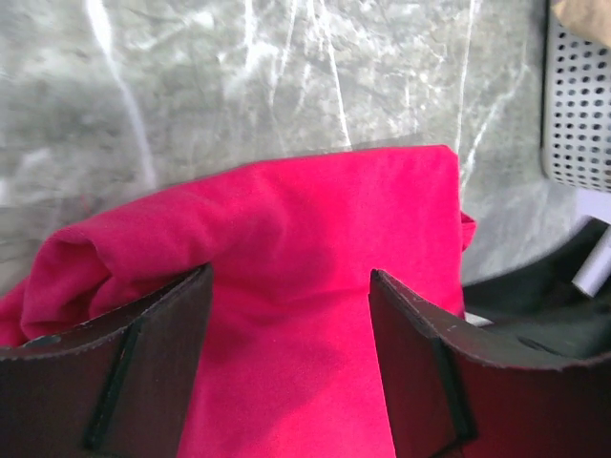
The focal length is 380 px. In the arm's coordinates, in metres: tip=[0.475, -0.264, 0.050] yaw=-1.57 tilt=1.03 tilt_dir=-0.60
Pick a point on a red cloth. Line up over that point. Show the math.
Red cloth: pixel (293, 233)
Going straight down, the gripper lands at: (269, 270)
Gap right in the picture ≈ 0.011 m
Gap up in the picture ≈ 0.016 m
Picture right, in the arm's axes = (cos(yaw), sin(yaw)) = (cos(-1.57), sin(-1.57)) = (0.001, -1.000)
Picture up, in the arm's axes = (-sin(yaw), cos(yaw)) = (1.000, 0.001)
Move = gap right × picture right + gap up × picture up = 0.011 × (0.001, -1.000) + 0.016 × (1.000, 0.001) = (0.016, -0.011) m
Goal = tip + move = (0.475, -0.264) + (0.016, -0.011) = (0.491, -0.275) m
Length of the move = √(0.016² + (-0.011)²) = 0.019 m
Already lined up (within 0.02 m)? 0.019 < 0.02, so yes
